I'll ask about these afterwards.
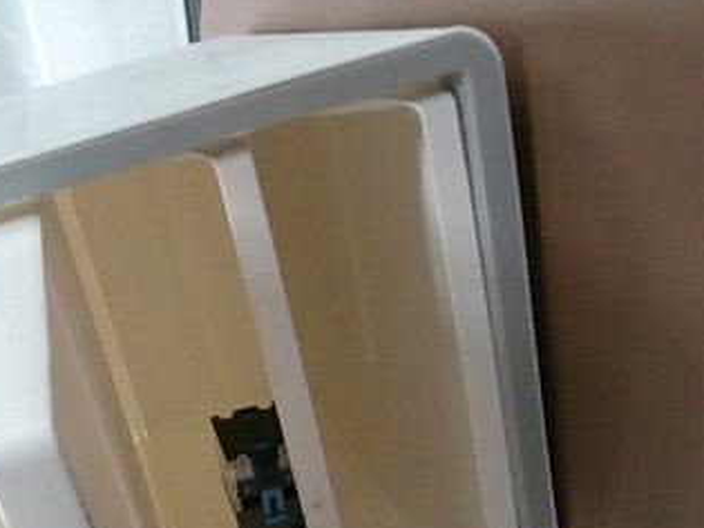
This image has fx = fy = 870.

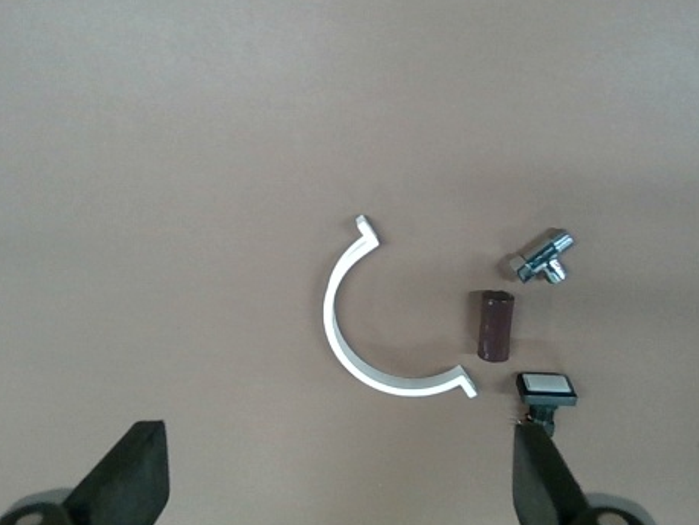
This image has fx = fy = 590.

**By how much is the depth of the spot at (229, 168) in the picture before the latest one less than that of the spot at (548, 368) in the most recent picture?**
12.2 inches

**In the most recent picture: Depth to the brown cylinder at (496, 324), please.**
21.1 inches

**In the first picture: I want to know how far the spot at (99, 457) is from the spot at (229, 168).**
3.8 inches

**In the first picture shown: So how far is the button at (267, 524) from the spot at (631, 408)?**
5.5 inches

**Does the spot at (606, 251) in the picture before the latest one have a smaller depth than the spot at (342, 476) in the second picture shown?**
yes

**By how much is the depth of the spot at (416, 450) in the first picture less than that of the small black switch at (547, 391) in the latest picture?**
5.9 inches

